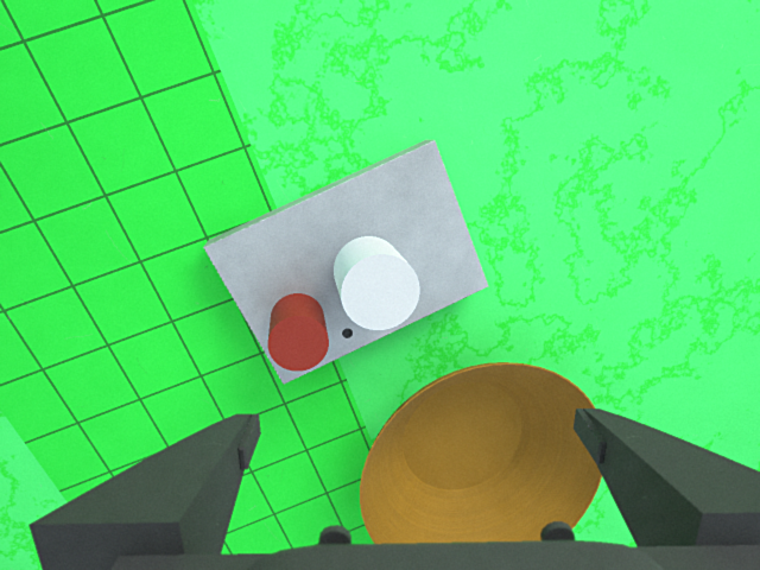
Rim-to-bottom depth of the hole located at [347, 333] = 12 millimetres
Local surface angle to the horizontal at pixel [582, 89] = 0°
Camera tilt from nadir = 20°
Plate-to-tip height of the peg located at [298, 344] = 37 millimetres
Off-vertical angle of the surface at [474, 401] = 90°
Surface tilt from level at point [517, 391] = 45°
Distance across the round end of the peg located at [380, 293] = 41 millimetres
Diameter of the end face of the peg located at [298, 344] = 32 millimetres
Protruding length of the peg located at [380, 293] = 45 millimetres
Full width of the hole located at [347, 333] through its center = 7 millimetres
